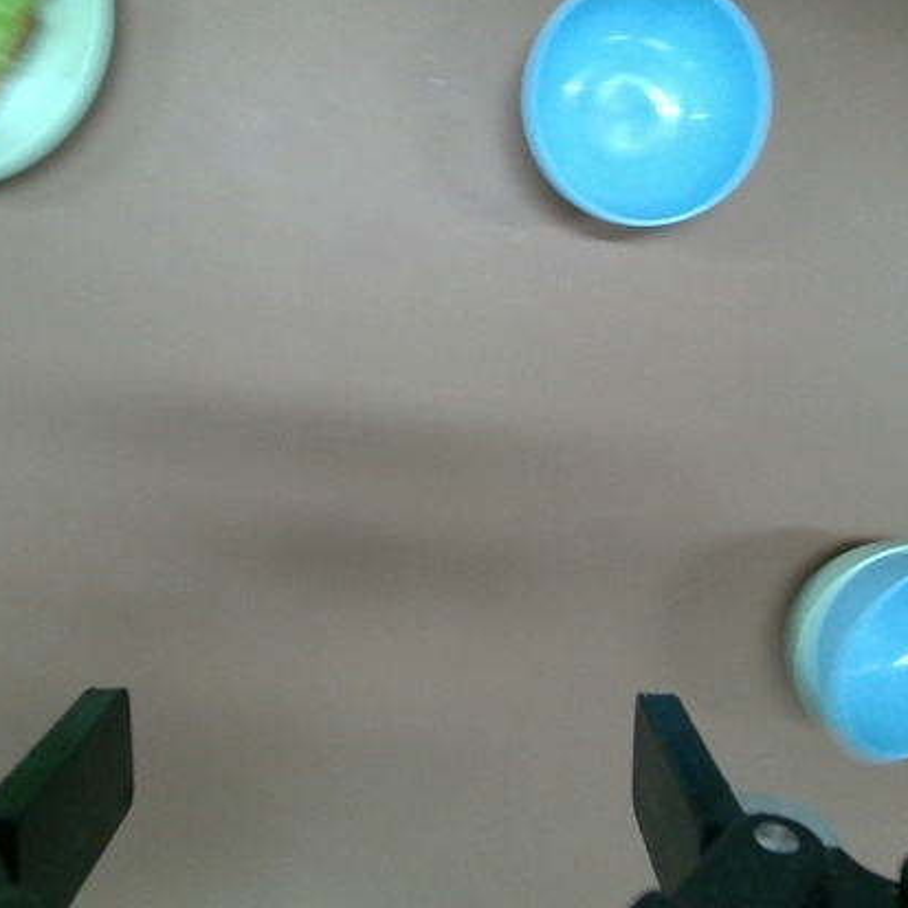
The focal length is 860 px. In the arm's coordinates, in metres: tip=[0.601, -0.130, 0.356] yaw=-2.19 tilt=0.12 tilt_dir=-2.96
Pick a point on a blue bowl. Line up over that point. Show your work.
Blue bowl: pixel (645, 89)
Going straight down, the gripper lands at: (372, 391)
Gap right in the picture ≈ 0.167 m
Gap up in the picture ≈ 0.178 m
Picture right, in the arm's axes = (cos(yaw), sin(yaw)) = (cos(-2.19), sin(-2.19)) = (-0.580, -0.814)
Picture up, in the arm's axes = (-sin(yaw), cos(yaw)) = (0.814, -0.580)
Move = gap right × picture right + gap up × picture up = 0.167 × (-0.580, -0.814) + 0.178 × (0.814, -0.580) = (0.048, -0.239) m
Goal = tip + move = (0.601, -0.130) + (0.048, -0.239) = (0.649, -0.369) m
Distance to move = √(0.048² + (-0.239)²) = 0.244 m
Lined up before the move (within 0.02 m)? 0.244 ≥ 0.02, so no
